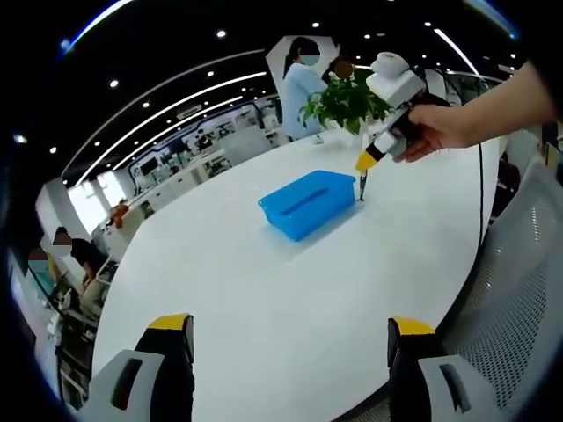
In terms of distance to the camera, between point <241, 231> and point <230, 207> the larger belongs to point <230, 207>.
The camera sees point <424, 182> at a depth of 347 millimeters.
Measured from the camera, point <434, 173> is 365 millimeters away.
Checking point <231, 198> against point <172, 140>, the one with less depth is point <231, 198>.
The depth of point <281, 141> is 3612 millimeters.
